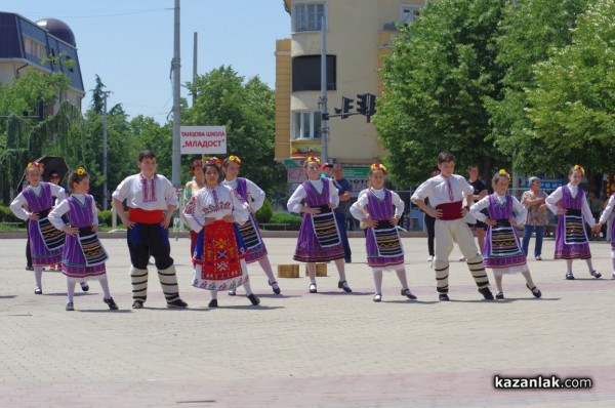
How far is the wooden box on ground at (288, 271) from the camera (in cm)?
2195.3
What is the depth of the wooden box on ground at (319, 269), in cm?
2219.5
